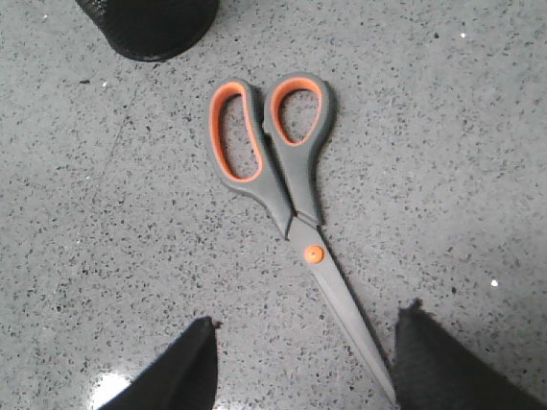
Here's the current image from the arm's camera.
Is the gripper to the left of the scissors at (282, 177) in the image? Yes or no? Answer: no
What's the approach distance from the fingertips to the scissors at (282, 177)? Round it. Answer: 6 in.
